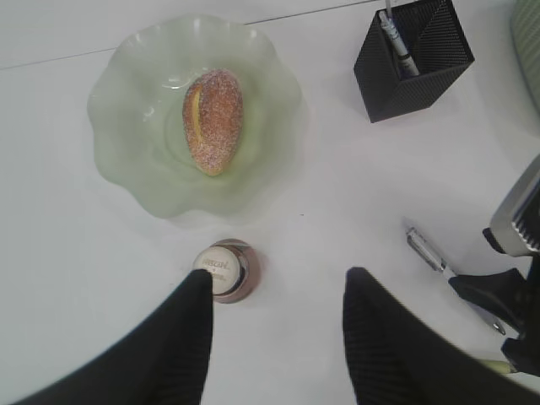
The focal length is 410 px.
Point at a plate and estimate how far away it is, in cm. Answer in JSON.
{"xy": [136, 100], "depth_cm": 46.4}
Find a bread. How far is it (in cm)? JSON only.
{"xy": [213, 111], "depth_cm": 41.3}
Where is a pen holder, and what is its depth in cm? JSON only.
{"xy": [428, 25], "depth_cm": 43.5}
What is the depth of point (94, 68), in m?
0.498
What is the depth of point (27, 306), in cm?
44.6
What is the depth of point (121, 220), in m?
0.462
